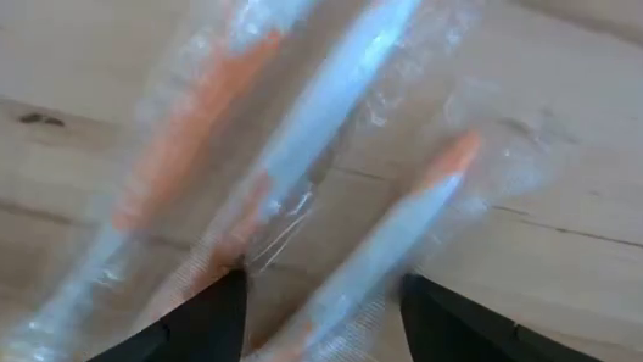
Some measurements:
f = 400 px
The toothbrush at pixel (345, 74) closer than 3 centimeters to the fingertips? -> No.
